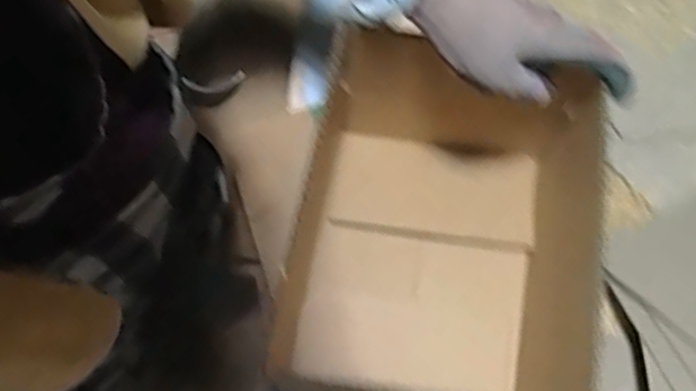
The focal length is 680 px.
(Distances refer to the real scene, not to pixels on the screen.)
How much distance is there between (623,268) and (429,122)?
20.5cm

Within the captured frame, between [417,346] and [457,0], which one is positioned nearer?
[457,0]

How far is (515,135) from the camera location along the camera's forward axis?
62.2cm

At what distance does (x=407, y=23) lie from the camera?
46.7 centimetres

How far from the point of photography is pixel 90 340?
26.9 cm

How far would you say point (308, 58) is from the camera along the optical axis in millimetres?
687

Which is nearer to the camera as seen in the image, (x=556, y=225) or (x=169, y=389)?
(x=556, y=225)

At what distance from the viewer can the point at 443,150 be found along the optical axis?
64.3cm

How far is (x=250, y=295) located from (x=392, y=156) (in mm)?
229

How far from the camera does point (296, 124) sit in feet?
2.197

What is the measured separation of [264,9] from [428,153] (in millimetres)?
262

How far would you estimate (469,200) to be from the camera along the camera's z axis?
621mm

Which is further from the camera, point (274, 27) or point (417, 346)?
point (274, 27)

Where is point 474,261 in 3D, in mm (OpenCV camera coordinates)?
(110, 58, 598)

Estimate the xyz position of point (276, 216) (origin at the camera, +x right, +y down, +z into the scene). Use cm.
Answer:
(-6.6, 2.0, 62.2)

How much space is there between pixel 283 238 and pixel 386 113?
145 millimetres

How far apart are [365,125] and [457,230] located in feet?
0.409

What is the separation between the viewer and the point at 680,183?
0.631m

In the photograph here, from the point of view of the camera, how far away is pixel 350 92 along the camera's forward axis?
0.571m

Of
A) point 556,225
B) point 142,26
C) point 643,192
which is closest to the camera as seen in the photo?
point 142,26

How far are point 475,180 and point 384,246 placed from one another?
0.106m

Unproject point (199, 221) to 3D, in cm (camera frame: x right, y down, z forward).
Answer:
(-13.5, 2.4, 61.6)

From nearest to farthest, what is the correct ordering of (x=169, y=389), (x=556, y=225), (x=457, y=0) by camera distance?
(x=457, y=0) → (x=556, y=225) → (x=169, y=389)
